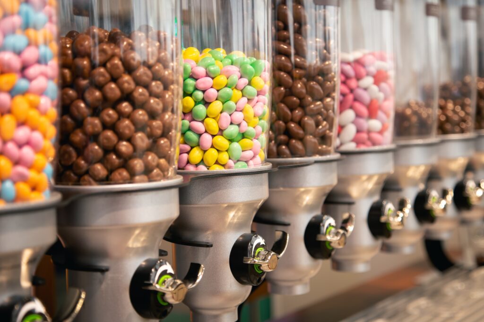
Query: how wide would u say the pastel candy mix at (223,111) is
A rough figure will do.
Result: 0.1m.
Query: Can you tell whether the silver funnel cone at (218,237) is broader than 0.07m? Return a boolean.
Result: True
